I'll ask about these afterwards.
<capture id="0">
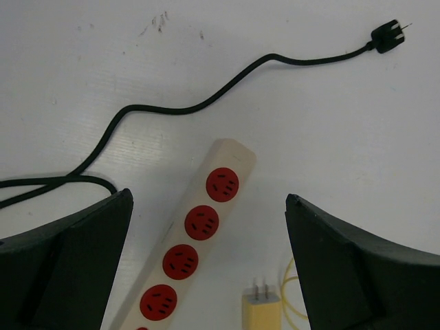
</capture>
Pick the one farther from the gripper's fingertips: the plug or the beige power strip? plug
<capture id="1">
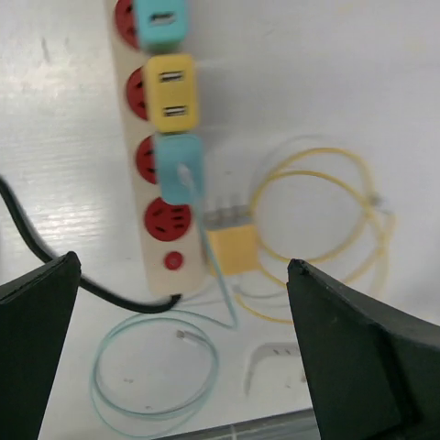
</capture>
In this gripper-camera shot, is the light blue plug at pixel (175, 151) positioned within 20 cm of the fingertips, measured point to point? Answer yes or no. yes
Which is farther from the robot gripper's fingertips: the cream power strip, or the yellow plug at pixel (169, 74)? cream power strip
